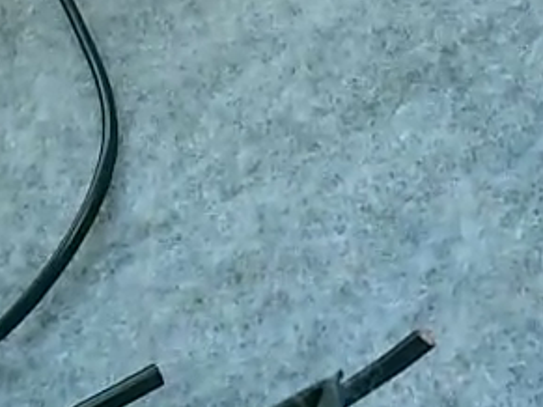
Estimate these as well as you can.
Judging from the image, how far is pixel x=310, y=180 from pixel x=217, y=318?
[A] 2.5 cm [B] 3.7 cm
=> [B] 3.7 cm
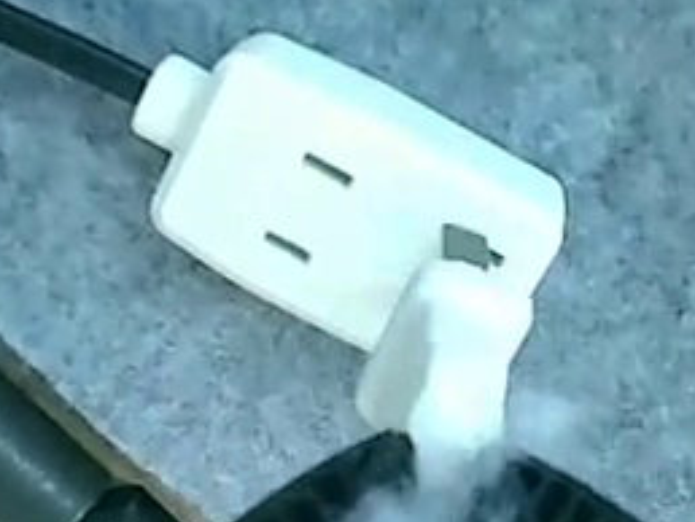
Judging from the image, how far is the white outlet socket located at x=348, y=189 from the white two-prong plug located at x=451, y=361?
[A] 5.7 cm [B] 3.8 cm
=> [B] 3.8 cm
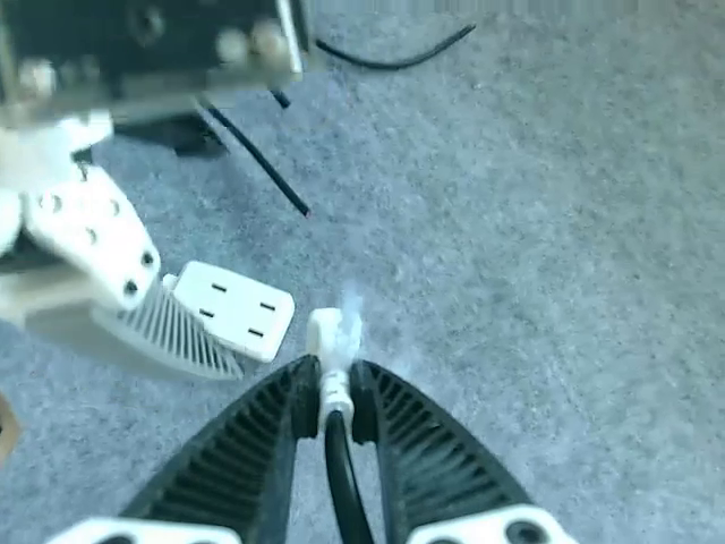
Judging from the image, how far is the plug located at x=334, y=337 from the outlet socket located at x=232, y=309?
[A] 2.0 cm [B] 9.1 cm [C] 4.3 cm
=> [B] 9.1 cm
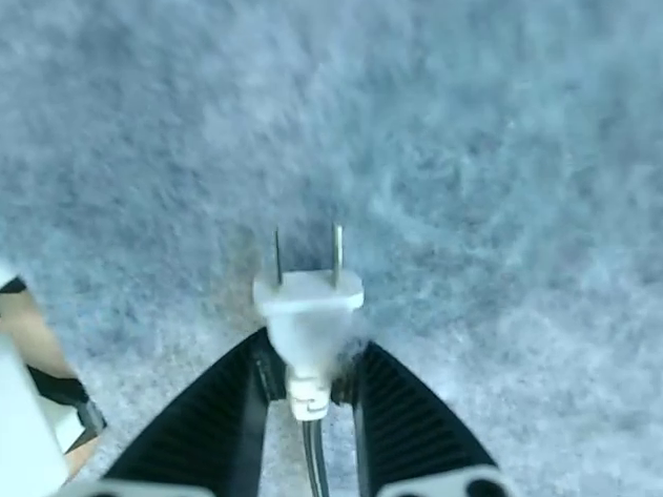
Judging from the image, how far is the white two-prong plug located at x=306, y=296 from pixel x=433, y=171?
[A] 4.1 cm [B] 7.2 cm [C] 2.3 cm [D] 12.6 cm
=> [A] 4.1 cm
